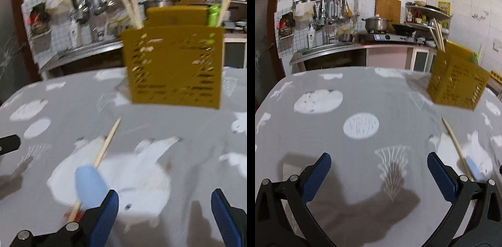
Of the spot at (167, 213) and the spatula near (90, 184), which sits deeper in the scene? spatula near (90, 184)
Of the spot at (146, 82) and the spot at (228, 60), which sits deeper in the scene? spot at (228, 60)
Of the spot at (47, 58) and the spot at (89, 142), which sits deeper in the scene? spot at (47, 58)
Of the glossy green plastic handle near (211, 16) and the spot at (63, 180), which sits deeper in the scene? glossy green plastic handle near (211, 16)
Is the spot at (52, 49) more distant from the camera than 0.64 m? Yes.
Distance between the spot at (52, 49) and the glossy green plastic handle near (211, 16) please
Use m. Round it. 1.50
